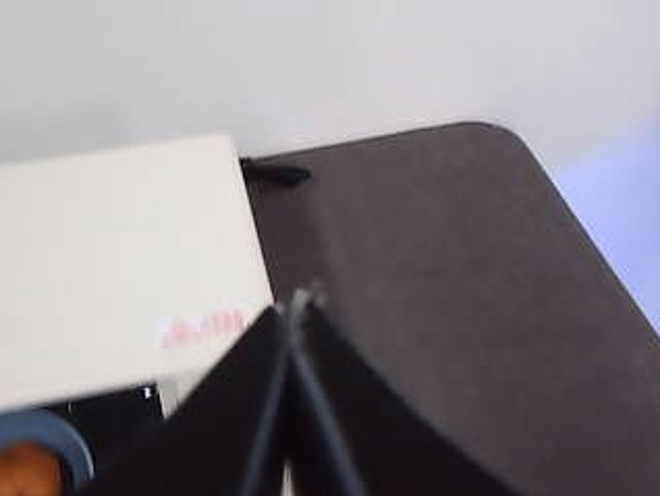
depth to point x=135, y=308: 0.544 m
camera proximity point x=409, y=428 vs point x=63, y=451: point x=409, y=428
the potato located at x=3, y=482 depth from viewpoint: 0.540 m
camera depth of point x=571, y=218: 0.899 m
